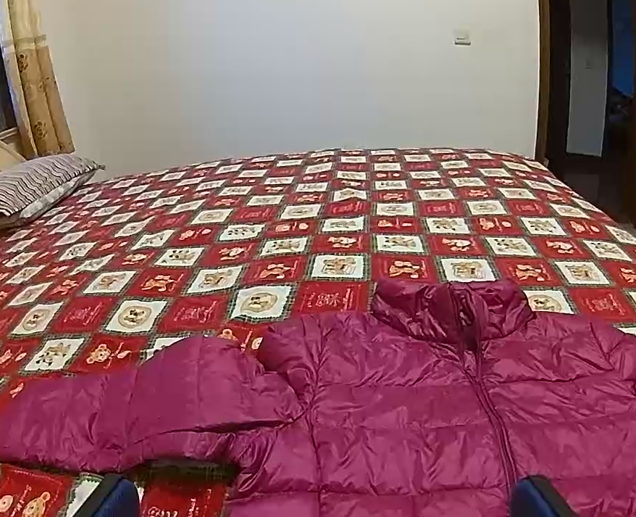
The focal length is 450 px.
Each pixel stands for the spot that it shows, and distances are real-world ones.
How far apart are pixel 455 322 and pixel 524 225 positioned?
0.41 metres

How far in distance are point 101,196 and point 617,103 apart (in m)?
4.02

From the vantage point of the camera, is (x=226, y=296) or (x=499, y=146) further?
(x=499, y=146)

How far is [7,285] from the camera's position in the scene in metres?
0.74

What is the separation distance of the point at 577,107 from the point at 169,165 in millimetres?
3319

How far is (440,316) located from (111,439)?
35.1 cm

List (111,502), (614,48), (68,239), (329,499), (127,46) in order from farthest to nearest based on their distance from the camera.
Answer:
(614,48), (127,46), (68,239), (329,499), (111,502)

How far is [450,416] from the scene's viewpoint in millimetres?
338

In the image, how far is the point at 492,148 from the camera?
82.94 inches

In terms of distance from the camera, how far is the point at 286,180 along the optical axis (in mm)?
1131

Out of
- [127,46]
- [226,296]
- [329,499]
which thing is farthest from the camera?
[127,46]

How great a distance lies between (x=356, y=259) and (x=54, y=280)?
0.54 m

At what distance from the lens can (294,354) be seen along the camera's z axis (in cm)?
42.6

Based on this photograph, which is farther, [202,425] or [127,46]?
[127,46]

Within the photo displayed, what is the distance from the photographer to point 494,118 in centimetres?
204.5

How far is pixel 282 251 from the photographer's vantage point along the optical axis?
71.1cm

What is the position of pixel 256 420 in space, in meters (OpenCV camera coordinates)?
(-0.051, 0.131, 0.346)

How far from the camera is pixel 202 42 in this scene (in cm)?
190.8

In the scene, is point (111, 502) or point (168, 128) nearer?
point (111, 502)

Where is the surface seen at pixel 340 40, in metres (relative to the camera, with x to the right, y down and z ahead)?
(0.100, -1.022, 1.919)

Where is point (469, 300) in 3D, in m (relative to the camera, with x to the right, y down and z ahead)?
(0.158, 0.040, 0.448)

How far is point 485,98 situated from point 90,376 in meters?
2.11

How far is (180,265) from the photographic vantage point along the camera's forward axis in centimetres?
71.3
